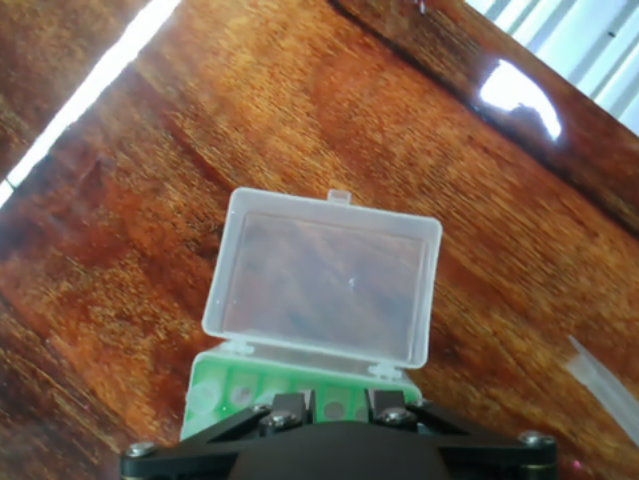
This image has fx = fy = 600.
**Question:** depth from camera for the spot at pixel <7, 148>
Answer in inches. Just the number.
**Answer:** 18.6

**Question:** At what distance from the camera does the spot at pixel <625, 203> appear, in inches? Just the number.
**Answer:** 17.6

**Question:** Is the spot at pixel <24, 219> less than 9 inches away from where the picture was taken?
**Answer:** No.

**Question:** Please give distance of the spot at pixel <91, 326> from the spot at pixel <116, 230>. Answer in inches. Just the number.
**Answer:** 3.0

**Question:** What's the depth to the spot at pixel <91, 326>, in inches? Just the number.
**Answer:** 18.4

